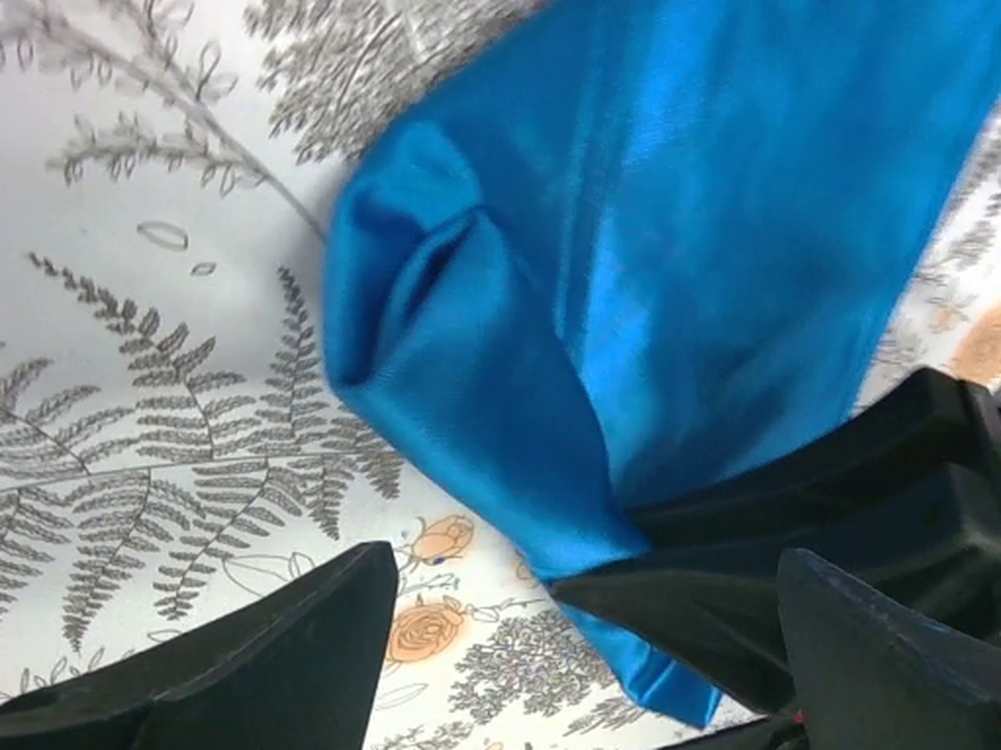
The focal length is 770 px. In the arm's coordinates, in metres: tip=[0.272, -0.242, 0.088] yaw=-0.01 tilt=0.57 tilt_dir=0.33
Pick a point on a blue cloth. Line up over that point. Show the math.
Blue cloth: pixel (619, 263)
Where the gripper would land: (482, 438)
Gap right in the picture: about 0.052 m
Gap up in the picture: about 0.023 m
Picture right, in the arm's axes = (cos(yaw), sin(yaw)) = (cos(-0.01), sin(-0.01)) = (1.000, -0.010)
Picture up, in the arm's axes = (-sin(yaw), cos(yaw)) = (0.010, 1.000)
Move = gap right * picture right + gap up * picture up = 0.052 * (1.000, -0.010) + 0.023 * (0.010, 1.000) = (0.052, 0.022) m
Target = tip + move = (0.272, -0.242) + (0.052, 0.022) = (0.324, -0.220) m
Length of the move = sqrt(0.052^2 + 0.022^2) = 0.056 m
Lined up to begin with (within 0.02 m)? 0.056 >= 0.02, so no
